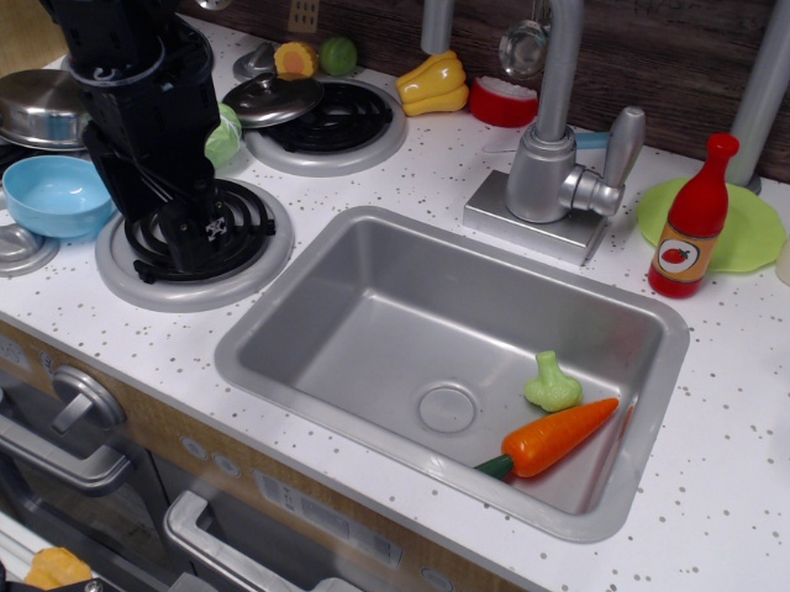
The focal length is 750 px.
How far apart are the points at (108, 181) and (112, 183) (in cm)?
0.3
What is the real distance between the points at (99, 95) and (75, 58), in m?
0.022
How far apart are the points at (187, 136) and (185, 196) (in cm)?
3.0
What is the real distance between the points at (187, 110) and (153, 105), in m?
0.018
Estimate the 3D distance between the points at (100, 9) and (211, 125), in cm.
8.0
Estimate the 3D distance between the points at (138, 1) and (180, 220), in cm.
9.6
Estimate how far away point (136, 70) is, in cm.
30.6
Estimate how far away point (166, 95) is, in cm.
32.7
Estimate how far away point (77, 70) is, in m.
0.305
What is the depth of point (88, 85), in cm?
30.4
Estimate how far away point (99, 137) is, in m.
0.370
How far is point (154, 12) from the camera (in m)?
0.294
